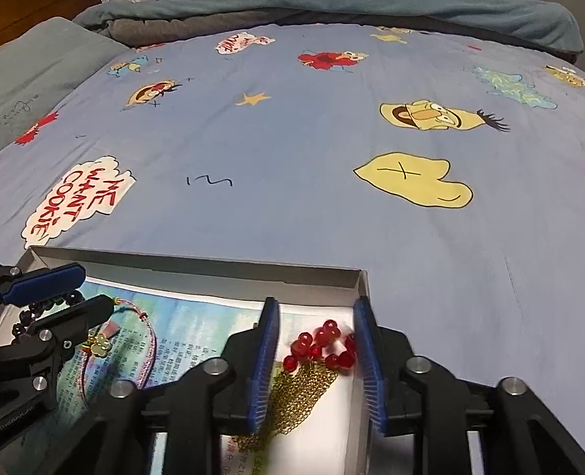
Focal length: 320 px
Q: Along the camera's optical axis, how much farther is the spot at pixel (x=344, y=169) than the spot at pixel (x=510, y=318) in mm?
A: 119 millimeters
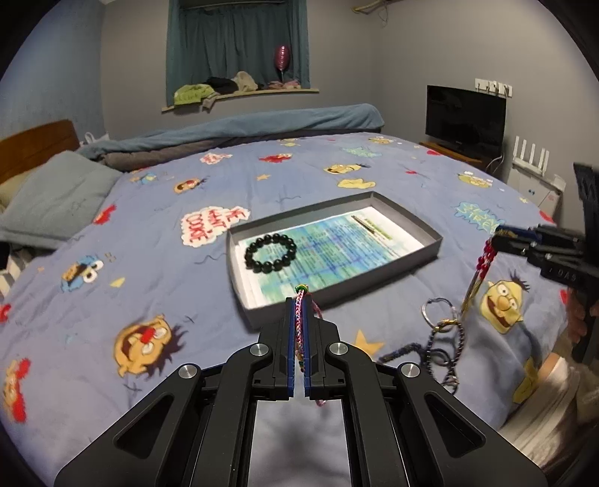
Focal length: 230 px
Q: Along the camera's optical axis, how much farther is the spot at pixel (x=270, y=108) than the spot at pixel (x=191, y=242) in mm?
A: 1642 millimeters
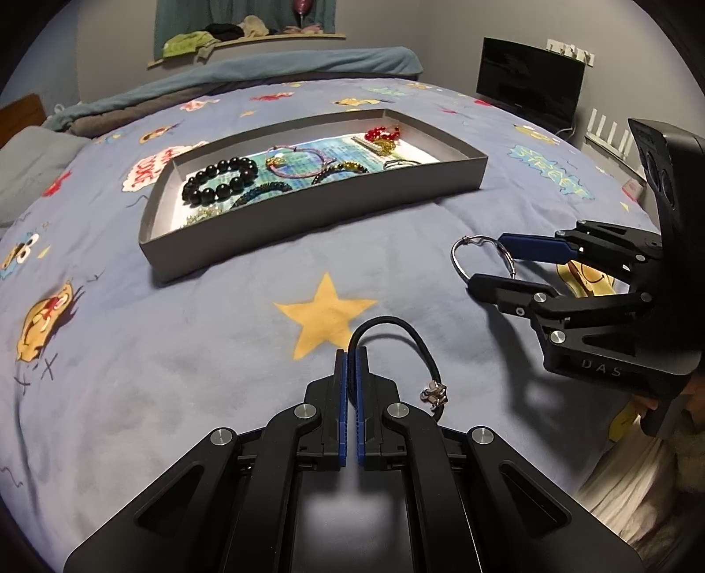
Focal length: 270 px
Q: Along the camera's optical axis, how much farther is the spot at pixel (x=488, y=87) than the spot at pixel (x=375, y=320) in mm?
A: 1056 millimeters
